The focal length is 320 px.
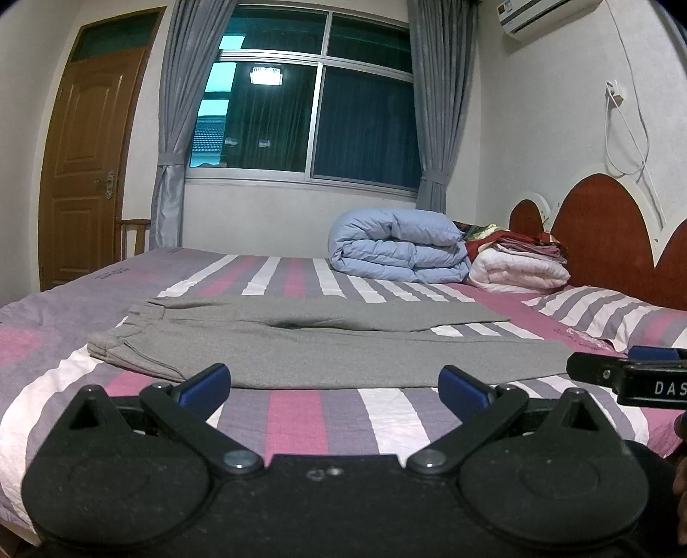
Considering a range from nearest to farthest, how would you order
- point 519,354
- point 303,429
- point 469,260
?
point 303,429
point 519,354
point 469,260

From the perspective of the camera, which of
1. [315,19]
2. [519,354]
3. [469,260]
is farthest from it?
[315,19]

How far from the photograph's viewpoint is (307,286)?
0.921 meters

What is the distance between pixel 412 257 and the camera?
46.93 inches

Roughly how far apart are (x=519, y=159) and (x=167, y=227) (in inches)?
88.04

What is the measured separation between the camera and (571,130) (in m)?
1.172

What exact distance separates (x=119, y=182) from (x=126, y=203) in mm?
156

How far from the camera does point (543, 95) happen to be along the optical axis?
1335 millimetres

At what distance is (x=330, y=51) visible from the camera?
1841 mm

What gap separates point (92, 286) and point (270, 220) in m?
1.412

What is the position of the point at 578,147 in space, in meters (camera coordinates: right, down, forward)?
(1.223, -0.732, 1.151)

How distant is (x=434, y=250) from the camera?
1207 mm

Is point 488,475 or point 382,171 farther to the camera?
point 382,171

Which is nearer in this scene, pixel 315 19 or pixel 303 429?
pixel 303 429

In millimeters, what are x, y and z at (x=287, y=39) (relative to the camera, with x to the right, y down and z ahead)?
(-353, -1831, 1760)

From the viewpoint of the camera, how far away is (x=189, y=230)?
189.3 cm

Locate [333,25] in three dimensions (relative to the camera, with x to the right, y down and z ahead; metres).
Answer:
(-0.025, -2.008, 1.785)

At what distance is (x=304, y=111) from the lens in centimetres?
192.4

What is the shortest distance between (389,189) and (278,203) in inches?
30.00

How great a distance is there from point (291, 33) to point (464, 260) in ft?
6.641

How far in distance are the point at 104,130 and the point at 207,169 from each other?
34.70 inches

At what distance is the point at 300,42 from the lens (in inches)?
70.28

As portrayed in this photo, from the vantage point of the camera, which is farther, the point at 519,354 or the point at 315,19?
the point at 315,19
